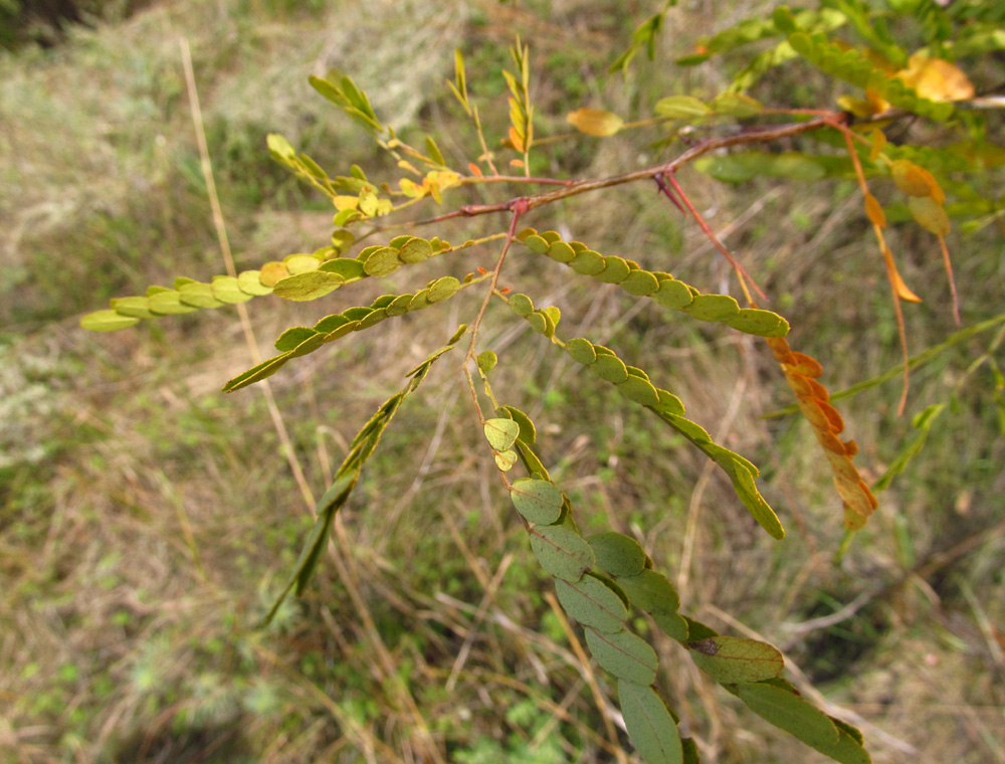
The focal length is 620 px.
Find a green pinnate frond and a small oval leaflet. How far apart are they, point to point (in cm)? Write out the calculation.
Green pinnate frond: pixel (651, 285), depth: about 11.8 cm
Small oval leaflet: pixel (790, 714), depth: about 9.8 cm
Offset across the image: about 7.3 cm
Depth offset = 11.8 - 9.8 = 2.0 cm
Straight-line distance = sqrt(offset across the image^2 + depth offset^2) = sqrt(7.3^2 + 2.0^2) = 7.6 cm
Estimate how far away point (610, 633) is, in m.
0.102
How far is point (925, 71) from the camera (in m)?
0.158
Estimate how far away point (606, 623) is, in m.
0.101
